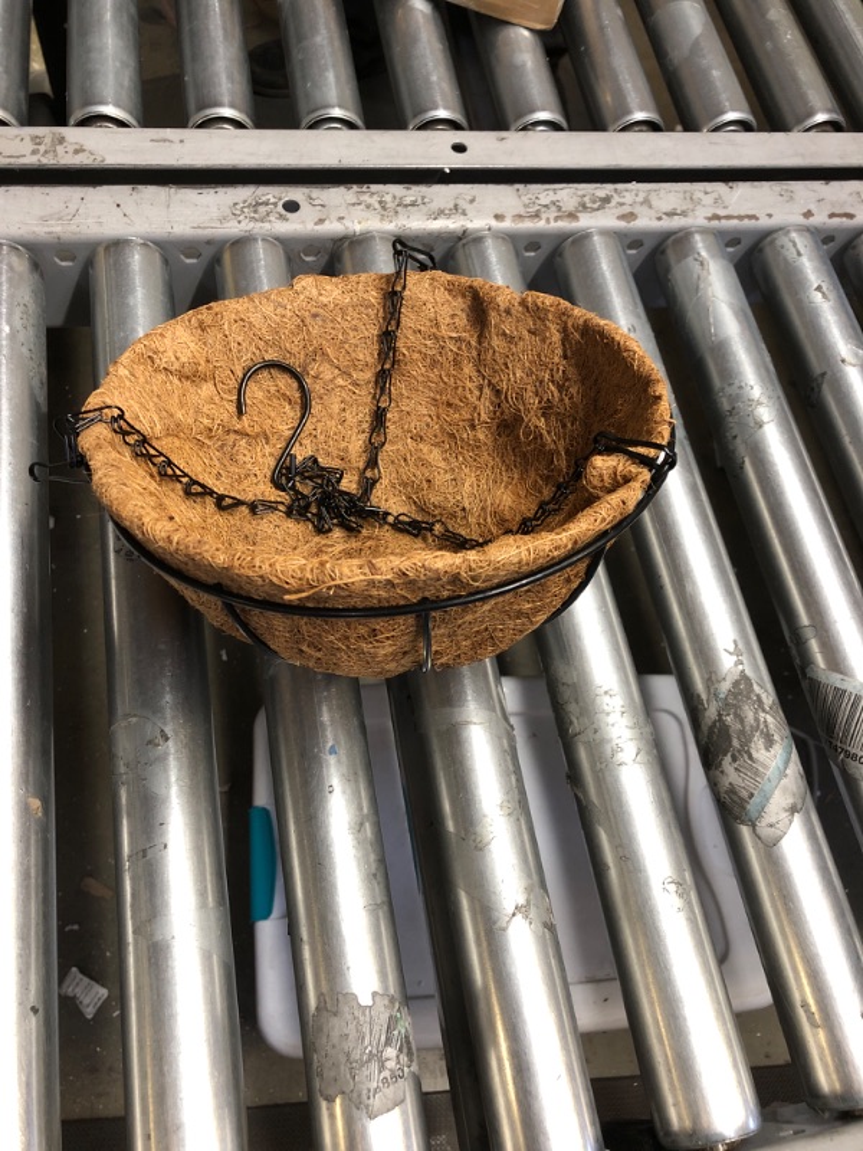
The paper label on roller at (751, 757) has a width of 0.047 meters.
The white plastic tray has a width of 0.277 meters.
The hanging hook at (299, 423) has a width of 0.040 meters.
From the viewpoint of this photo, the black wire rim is 0.526 meters away.
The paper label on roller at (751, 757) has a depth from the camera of 0.670 meters.
